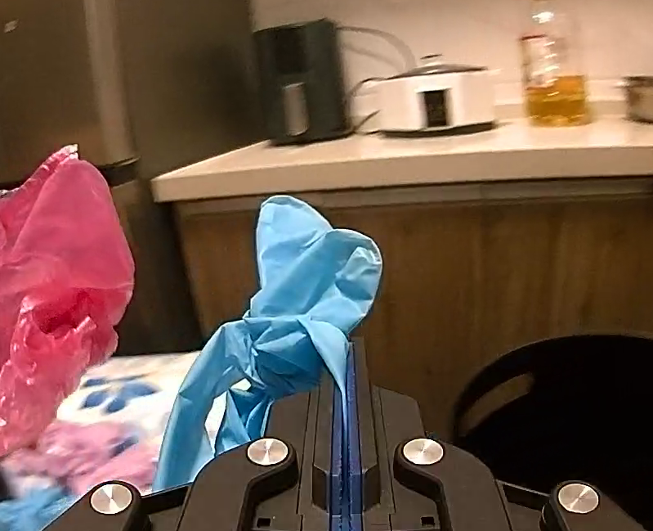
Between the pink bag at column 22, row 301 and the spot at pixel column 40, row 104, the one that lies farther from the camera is the spot at pixel column 40, row 104.
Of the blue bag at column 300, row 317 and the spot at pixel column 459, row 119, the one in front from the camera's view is the blue bag at column 300, row 317.
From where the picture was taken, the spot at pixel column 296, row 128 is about 1.15 m away.
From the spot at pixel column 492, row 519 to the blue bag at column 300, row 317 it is 0.07 m.
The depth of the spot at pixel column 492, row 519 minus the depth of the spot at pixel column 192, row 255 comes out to -0.98 m.
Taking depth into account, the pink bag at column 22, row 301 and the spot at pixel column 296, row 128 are 1.04 m apart.
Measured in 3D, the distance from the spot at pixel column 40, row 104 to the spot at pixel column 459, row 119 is 0.89 m.
